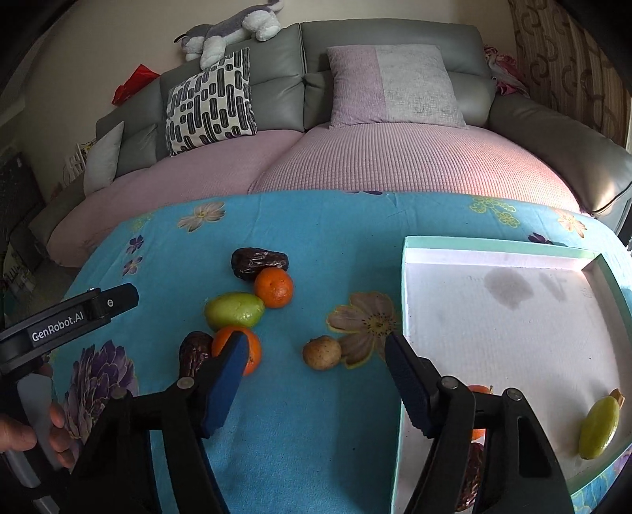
For this image, determine the depth of the spot at (229, 191).
Answer: The range from the camera to the spot at (229, 191) is 466 millimetres.
How much further from the lens than the spot at (353, 467) is the spot at (487, 288)?
Answer: The difference in camera distance, the spot at (487, 288) minus the spot at (353, 467), is 70 millimetres.
Could you estimate how far the spot at (151, 364) is from the camera?
Answer: In camera coordinates, the spot at (151, 364) has a depth of 182 millimetres.
